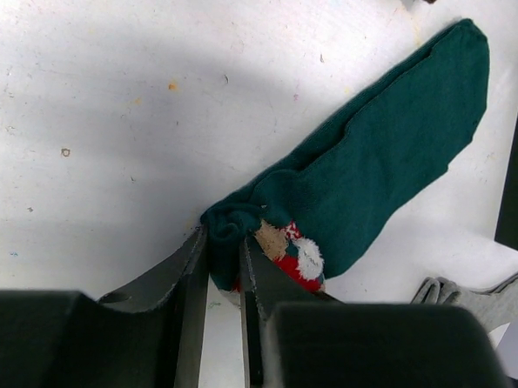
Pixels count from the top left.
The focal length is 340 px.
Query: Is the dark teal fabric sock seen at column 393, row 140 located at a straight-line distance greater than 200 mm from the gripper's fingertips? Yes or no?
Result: No
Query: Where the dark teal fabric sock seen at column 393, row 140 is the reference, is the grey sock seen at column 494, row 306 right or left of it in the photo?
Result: right
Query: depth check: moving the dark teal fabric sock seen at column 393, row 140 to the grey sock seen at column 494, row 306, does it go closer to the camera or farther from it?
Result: farther
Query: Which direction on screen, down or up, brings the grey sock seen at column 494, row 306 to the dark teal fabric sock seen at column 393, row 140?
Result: up
